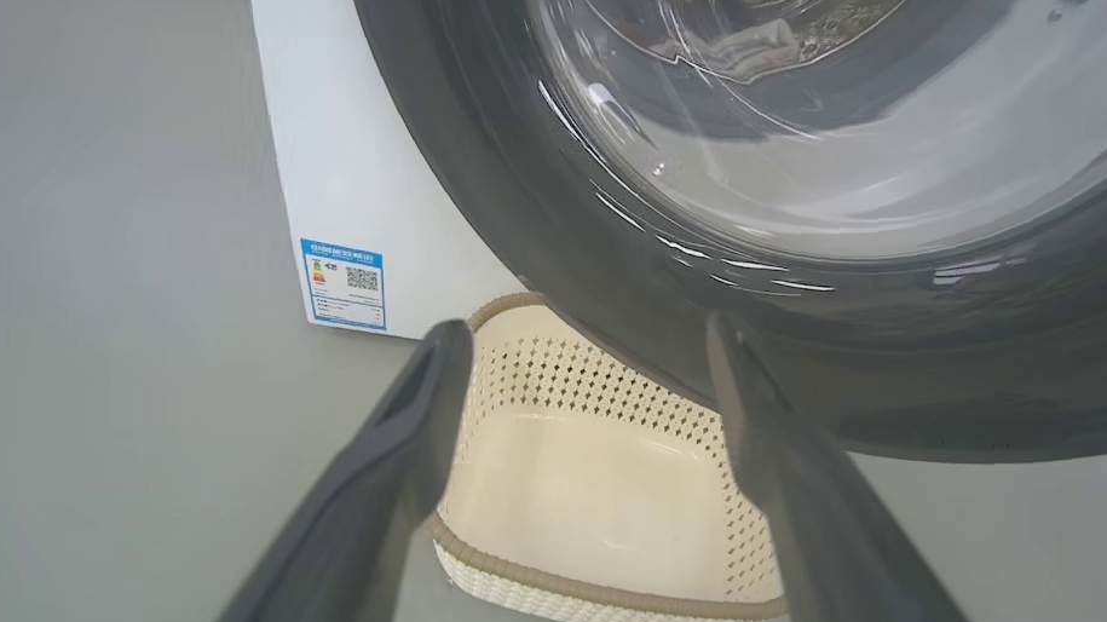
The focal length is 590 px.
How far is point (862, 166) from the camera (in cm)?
44.0
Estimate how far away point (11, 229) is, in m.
0.547
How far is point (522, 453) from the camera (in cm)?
53.0
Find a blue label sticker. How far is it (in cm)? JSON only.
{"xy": [344, 283], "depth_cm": 50.5}
